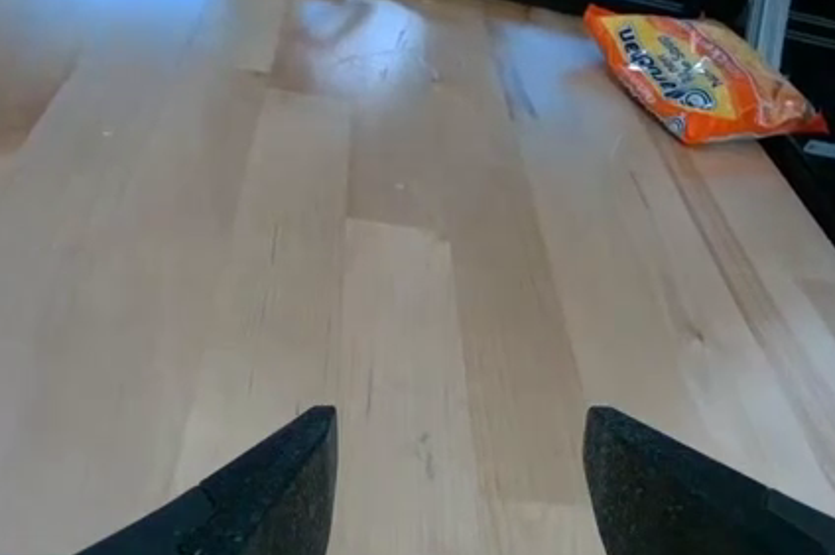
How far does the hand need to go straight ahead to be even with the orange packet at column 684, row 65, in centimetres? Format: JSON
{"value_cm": 37.3}
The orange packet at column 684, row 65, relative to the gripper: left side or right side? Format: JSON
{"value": "right"}
